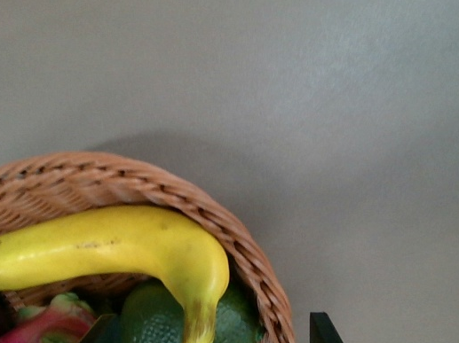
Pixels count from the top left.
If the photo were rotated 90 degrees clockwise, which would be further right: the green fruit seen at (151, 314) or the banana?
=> the banana
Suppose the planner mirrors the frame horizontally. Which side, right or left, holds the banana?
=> right
